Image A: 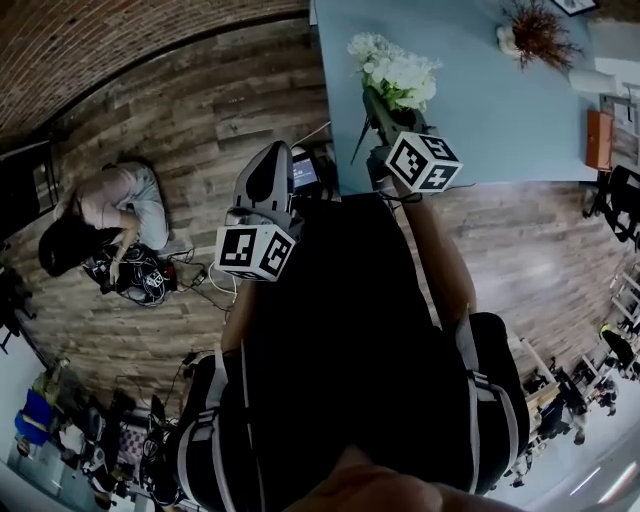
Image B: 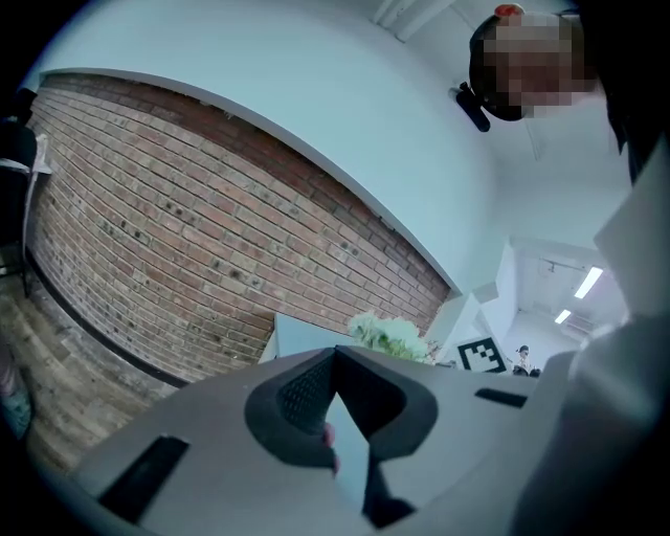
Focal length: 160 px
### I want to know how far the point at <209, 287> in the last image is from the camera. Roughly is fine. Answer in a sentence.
The distance between the lens and the point at <209, 287> in the last image is 0.59 metres.

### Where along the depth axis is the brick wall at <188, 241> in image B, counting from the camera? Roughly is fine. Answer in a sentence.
The brick wall at <188, 241> in image B is at a depth of 0.52 metres.

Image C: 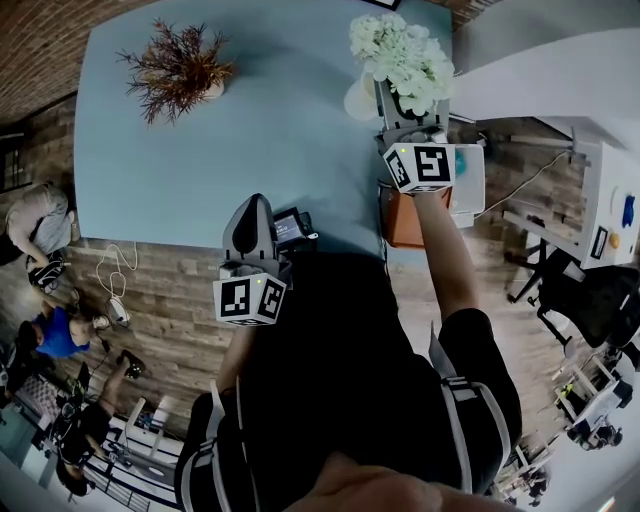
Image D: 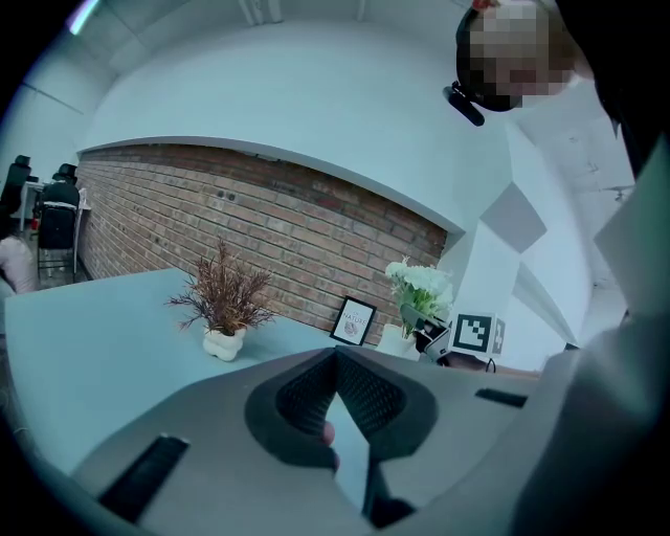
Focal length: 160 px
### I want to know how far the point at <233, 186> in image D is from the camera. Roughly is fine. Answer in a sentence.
The camera depth at the point at <233, 186> in image D is 0.65 metres.

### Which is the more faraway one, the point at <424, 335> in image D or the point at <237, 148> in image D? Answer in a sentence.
For the point at <424, 335> in image D versus the point at <237, 148> in image D, the deeper object is the point at <237, 148> in image D.

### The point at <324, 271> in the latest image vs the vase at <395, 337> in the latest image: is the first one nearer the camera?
No

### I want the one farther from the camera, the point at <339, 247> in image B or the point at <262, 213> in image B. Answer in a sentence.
Of the point at <339, 247> in image B and the point at <262, 213> in image B, the one with the larger depth is the point at <339, 247> in image B.

